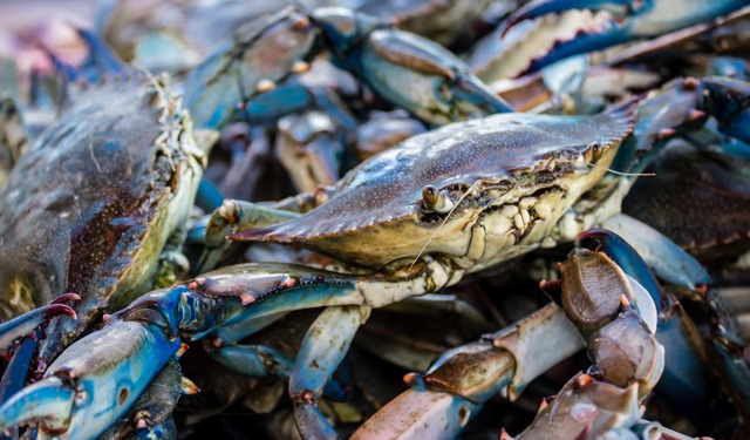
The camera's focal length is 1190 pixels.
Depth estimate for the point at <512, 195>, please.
385 millimetres

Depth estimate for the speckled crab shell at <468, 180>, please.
383 millimetres

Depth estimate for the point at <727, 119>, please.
432 millimetres

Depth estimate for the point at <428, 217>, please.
382 millimetres

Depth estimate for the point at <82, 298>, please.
398 millimetres

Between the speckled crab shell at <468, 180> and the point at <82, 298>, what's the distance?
135 millimetres

